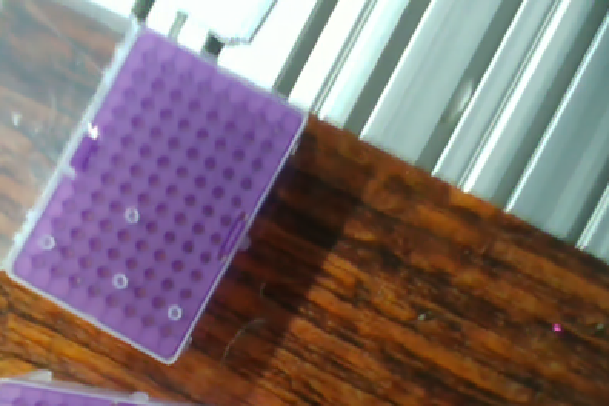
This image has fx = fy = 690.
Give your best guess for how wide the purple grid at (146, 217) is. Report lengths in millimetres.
80 mm.

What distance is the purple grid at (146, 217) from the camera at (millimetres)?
297 mm.

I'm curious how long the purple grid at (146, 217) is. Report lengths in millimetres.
120 mm.

